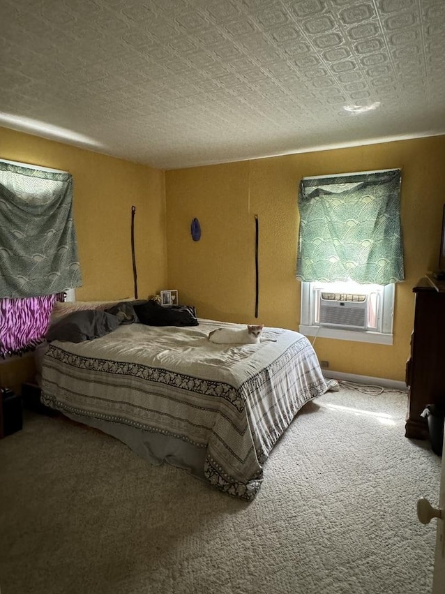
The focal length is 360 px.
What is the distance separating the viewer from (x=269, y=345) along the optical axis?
2.86 metres

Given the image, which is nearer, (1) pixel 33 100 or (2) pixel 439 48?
(2) pixel 439 48

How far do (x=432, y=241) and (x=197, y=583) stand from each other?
3188 mm

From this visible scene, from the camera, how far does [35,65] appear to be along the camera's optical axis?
1.97 meters

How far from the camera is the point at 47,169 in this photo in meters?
3.28

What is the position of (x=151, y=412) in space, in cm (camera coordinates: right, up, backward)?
(-48, -78, -246)

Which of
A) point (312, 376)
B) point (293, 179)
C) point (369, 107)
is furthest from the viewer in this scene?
point (293, 179)

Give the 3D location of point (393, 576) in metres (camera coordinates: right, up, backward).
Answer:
(0.73, -1.19, -1.55)

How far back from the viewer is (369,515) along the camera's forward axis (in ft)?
6.27

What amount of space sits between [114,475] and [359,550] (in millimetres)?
1423

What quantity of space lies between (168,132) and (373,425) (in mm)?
2944

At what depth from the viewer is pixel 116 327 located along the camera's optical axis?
3.40 m

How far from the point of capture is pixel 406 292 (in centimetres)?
346

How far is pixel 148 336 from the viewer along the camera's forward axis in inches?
125

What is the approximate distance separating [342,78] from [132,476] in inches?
106

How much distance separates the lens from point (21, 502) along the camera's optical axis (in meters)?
2.01

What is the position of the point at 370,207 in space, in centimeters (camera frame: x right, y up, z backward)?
(141, 85, -348)

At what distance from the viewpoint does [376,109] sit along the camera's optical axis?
2.62 m

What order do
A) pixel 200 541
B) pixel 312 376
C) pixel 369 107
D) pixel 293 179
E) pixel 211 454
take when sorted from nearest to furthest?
pixel 200 541, pixel 211 454, pixel 369 107, pixel 312 376, pixel 293 179

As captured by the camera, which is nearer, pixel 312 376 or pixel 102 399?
pixel 102 399

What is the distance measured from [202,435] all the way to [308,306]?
6.99 feet

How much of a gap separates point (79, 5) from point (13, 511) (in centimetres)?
243

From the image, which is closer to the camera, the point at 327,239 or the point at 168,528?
the point at 168,528
